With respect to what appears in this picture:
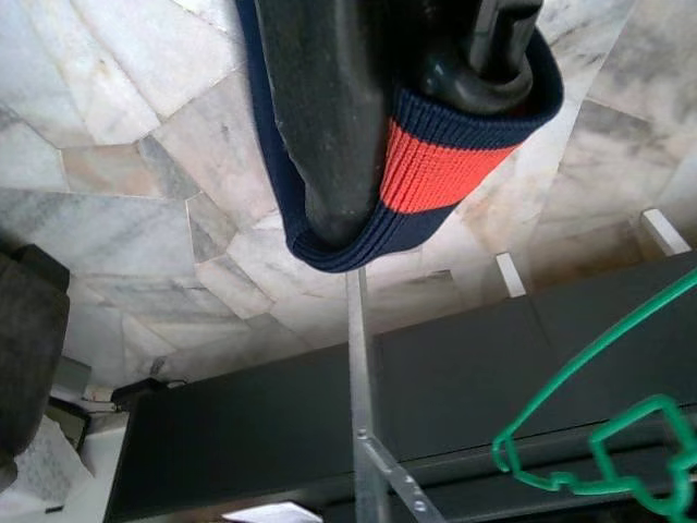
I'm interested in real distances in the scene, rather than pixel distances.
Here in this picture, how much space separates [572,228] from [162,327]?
1.182 m

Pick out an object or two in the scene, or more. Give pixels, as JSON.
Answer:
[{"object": "red band", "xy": [437, 163]}]

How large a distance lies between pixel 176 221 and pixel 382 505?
0.854m

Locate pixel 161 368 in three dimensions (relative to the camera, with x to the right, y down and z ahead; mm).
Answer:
(-635, 354, 1461)

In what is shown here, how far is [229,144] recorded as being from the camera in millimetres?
882

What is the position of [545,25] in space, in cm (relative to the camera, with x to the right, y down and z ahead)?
(34.4, -41.8, 75.4)

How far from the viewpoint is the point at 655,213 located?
3.513ft

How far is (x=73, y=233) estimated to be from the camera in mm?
1013

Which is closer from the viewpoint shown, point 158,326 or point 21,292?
point 21,292

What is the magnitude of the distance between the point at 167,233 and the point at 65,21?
46.1 centimetres

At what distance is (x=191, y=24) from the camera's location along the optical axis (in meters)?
0.722

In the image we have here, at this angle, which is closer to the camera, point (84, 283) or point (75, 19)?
point (75, 19)

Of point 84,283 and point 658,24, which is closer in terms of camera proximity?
point 658,24

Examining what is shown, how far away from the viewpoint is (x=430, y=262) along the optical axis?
1.163 m

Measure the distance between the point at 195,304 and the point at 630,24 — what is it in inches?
46.18

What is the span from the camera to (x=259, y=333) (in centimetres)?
134.8

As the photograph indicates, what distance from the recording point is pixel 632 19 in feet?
2.493

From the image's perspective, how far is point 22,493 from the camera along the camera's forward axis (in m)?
1.302
